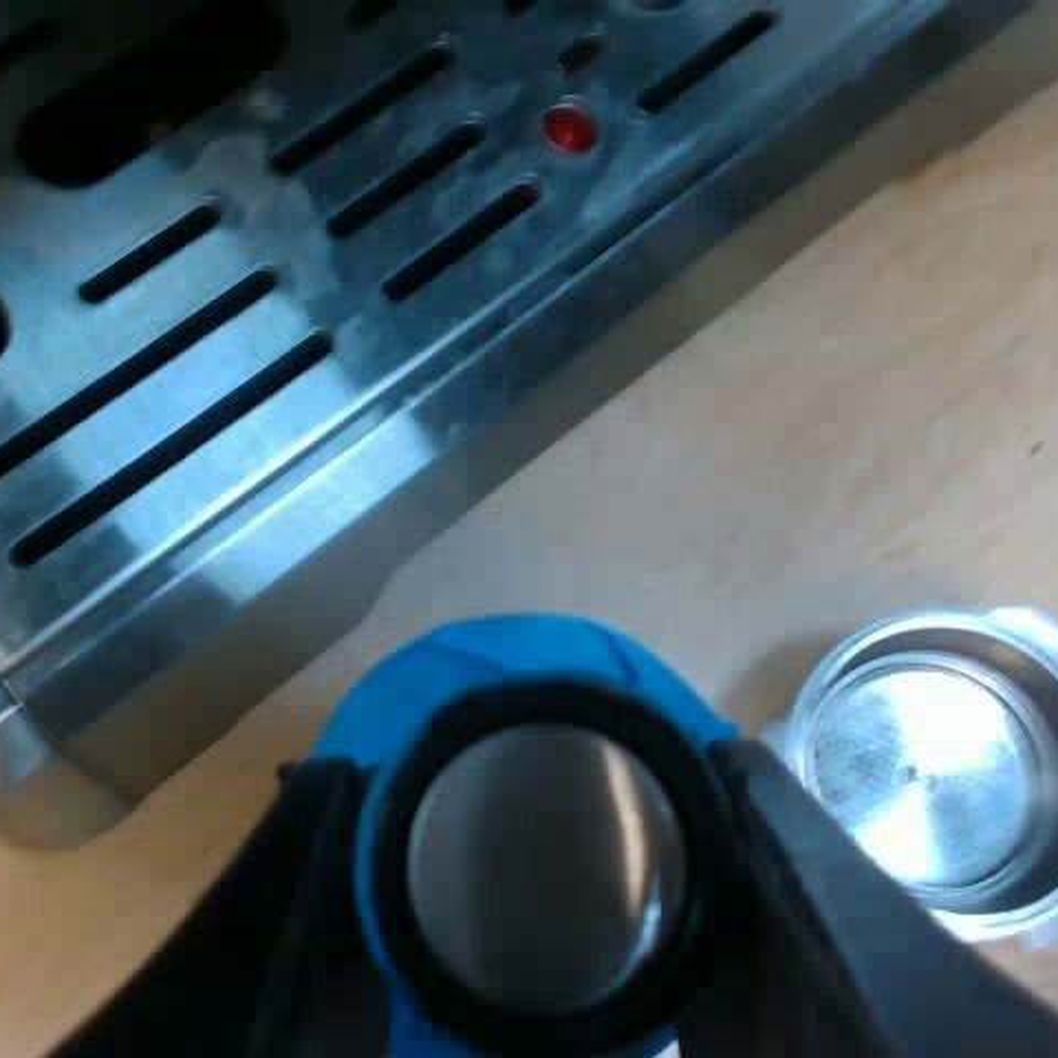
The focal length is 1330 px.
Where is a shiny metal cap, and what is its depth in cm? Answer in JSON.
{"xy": [547, 854], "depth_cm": 8.6}
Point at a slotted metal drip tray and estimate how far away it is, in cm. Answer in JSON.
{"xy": [117, 270], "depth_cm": 23.6}
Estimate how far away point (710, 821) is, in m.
0.091
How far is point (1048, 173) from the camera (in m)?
0.320
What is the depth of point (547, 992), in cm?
8.5
